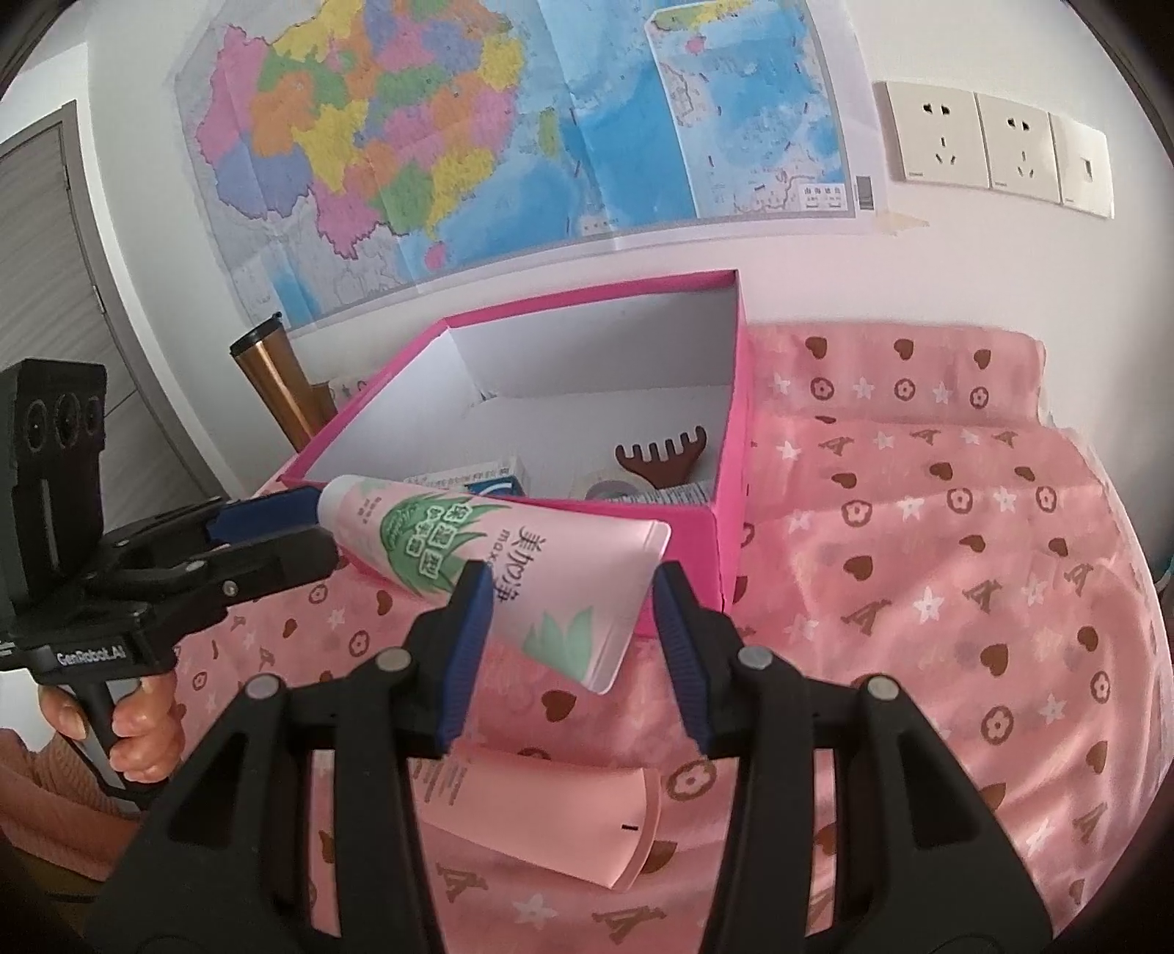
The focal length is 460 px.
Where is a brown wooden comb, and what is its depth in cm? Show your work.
Pixel: (670, 472)
Edges: (627, 470), (702, 453)
Apparent size = sqrt((702 - 627)^2 + (470 - 453)^2) = 77 px
Real size: about 5.4 cm
Distance from the camera = focal length * real size / apparent size = 460 * 5.4 / 77 = 32.3 cm
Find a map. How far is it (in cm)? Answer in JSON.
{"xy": [373, 150], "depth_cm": 37.1}
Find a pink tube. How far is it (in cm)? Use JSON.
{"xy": [572, 577], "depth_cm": 12.8}
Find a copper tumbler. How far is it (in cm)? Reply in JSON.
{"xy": [263, 352], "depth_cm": 46.3}
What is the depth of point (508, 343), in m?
0.43
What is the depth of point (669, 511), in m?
0.16
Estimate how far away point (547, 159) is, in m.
0.33
